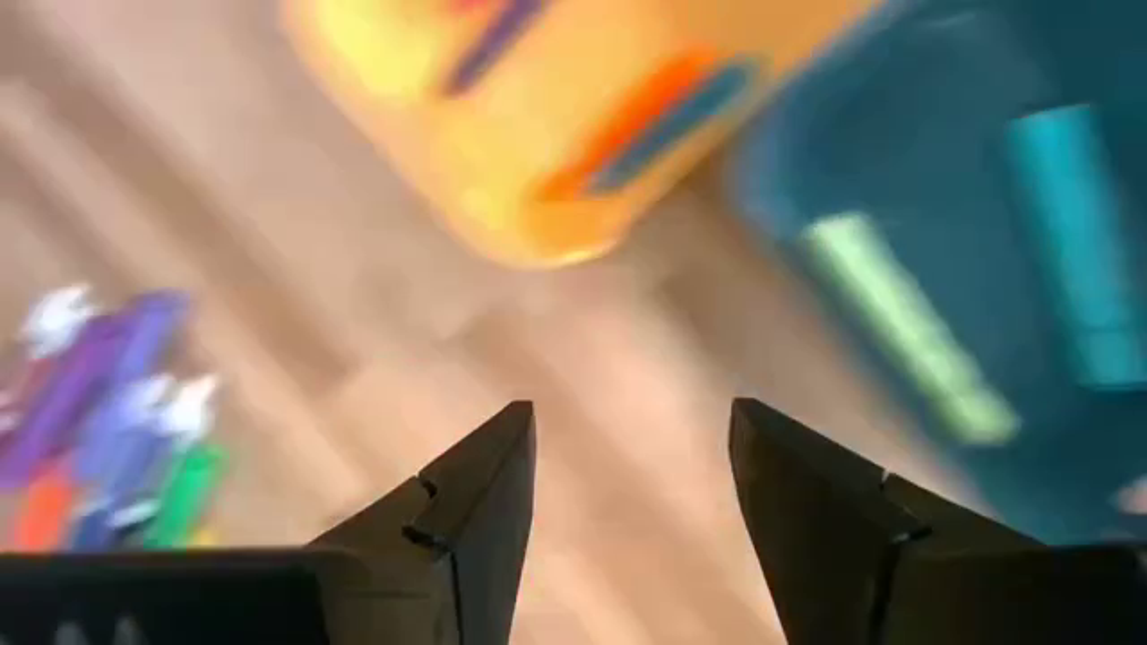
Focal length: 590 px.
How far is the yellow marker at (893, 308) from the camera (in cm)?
25.6
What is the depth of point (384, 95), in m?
0.269
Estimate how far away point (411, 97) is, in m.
0.267
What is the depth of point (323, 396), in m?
0.301
